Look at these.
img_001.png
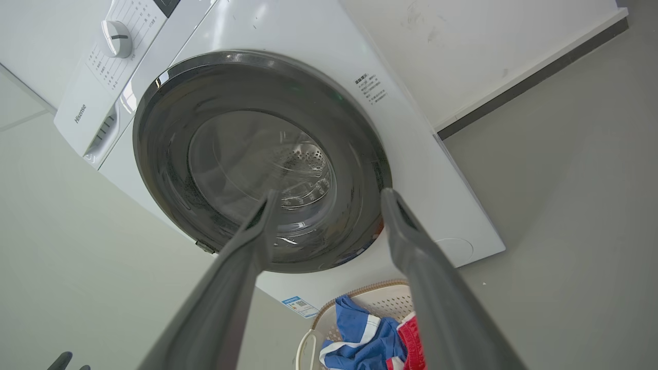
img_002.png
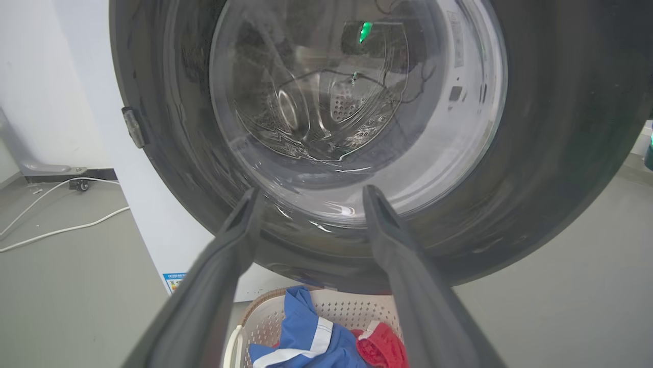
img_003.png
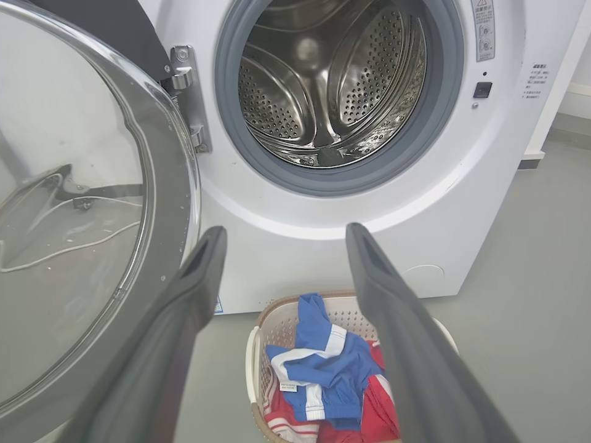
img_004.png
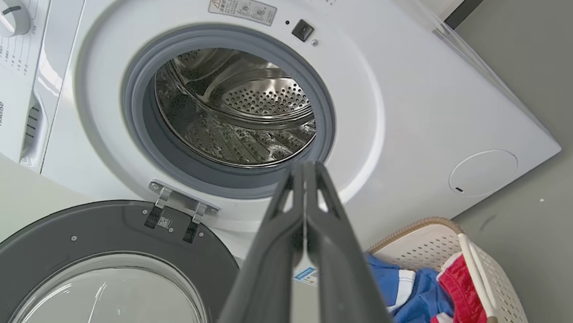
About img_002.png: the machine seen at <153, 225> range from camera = 40.0 cm
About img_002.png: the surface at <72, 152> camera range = 87.3 cm
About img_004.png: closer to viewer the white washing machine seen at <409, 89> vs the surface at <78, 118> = the white washing machine seen at <409, 89>
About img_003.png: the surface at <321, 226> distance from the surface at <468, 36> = 35.3 cm
